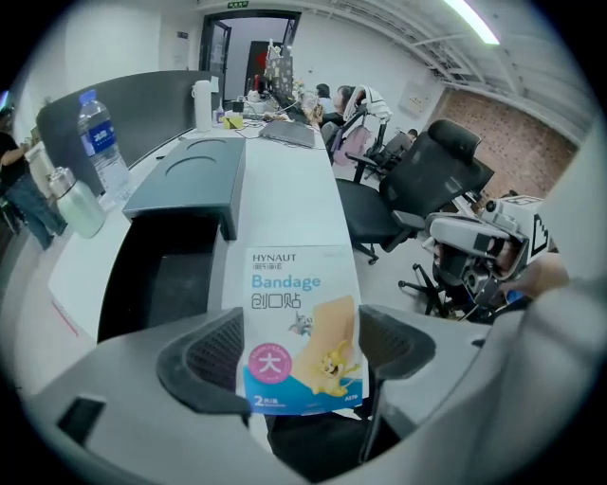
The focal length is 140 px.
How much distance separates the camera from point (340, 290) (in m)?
0.19

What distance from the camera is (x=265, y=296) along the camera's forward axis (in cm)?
16.2

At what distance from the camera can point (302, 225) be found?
0.814ft

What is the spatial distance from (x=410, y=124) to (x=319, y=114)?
3.34m

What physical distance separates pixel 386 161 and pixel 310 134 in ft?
7.68

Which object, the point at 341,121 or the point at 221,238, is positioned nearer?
the point at 221,238

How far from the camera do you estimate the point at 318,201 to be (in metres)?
0.30

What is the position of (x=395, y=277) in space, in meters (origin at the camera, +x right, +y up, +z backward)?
(0.920, -0.360, -1.262)

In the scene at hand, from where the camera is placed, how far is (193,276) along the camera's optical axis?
0.520ft

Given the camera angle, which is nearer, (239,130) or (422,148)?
(239,130)

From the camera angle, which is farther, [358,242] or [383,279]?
[383,279]

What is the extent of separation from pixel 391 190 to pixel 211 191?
3.523 feet

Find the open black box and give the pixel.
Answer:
(161, 279)

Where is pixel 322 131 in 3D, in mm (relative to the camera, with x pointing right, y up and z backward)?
(162, 930, -1026)

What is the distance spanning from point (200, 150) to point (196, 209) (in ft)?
0.55

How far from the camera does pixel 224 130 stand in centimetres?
46.1

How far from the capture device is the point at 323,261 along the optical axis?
216 millimetres

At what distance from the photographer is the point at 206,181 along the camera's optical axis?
15.9 cm
